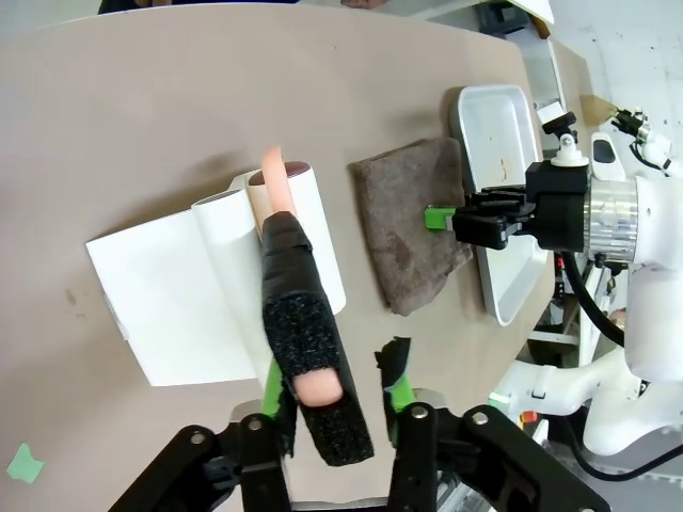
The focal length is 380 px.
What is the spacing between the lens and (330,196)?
13.15 inches

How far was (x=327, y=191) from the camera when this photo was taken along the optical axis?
1.086 ft

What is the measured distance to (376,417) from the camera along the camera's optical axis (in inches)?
15.60

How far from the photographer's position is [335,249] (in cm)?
34.2

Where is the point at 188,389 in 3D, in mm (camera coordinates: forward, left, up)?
(247, 113, -81)

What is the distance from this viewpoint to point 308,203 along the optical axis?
0.235 meters

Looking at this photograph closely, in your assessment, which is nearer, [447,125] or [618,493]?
[447,125]

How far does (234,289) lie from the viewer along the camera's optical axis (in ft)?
0.623

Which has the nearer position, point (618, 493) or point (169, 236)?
point (169, 236)

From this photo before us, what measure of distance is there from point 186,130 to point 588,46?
367.5cm

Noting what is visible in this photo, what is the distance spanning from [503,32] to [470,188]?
3285 mm

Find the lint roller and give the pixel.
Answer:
[314, 235]

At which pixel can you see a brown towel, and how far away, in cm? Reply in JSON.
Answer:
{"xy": [406, 241], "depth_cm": 37.7}

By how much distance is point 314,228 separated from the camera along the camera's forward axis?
23.9 cm

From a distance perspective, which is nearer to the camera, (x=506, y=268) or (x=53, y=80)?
(x=53, y=80)

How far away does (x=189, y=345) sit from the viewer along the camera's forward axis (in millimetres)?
222

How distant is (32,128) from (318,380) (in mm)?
217

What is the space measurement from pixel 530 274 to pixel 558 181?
0.434 m

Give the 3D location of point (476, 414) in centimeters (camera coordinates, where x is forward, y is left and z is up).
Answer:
(10.1, -3.6, -4.0)
